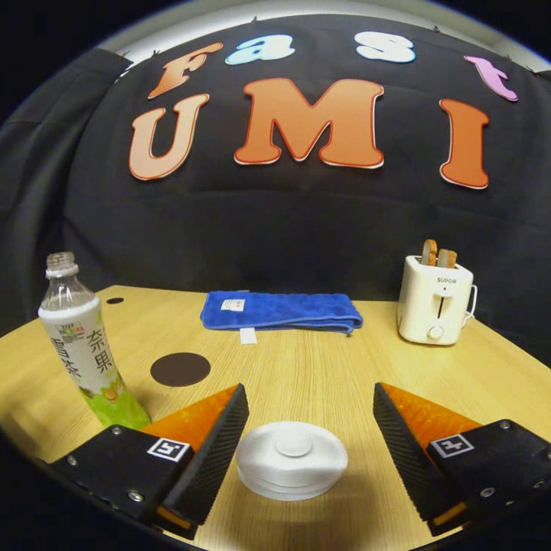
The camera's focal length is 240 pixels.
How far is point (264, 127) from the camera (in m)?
0.508
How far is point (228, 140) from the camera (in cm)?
53.1
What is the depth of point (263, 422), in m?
0.234
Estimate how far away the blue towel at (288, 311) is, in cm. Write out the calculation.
Real span ≈ 36.3 cm
Edge pixels: (203, 309), (360, 314)
Span in the image = √((360 - 203)² + (314 - 309)²) = 157 px
Distance from the camera = focal length × real span / span in the image = 240 × 36.3 / 157 = 55.5 cm
